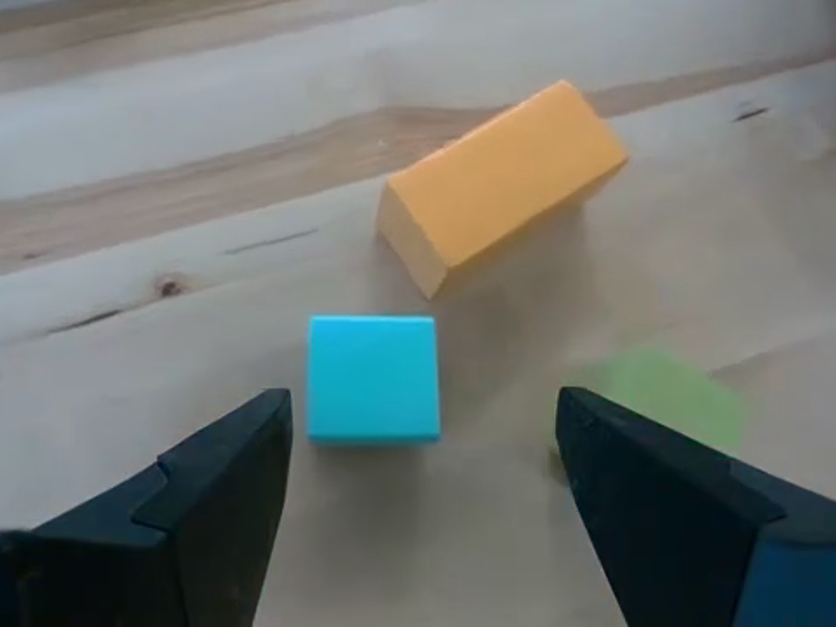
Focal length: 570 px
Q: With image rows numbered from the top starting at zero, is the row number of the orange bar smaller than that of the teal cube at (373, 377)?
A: Yes
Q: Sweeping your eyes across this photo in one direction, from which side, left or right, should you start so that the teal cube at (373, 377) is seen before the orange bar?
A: Left
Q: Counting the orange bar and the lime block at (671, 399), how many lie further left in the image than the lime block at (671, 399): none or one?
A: One
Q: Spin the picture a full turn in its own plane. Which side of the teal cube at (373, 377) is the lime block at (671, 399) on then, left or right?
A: Right
